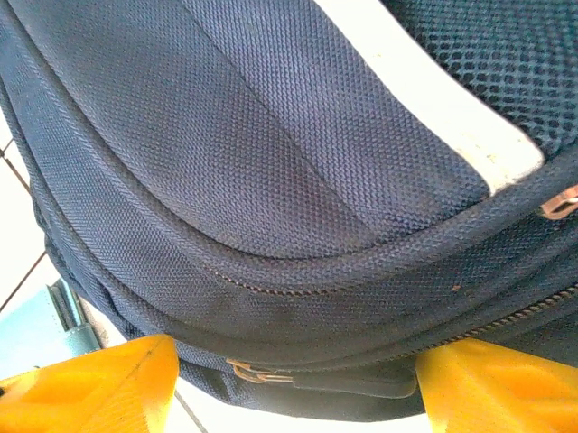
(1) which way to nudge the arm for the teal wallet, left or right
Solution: Left
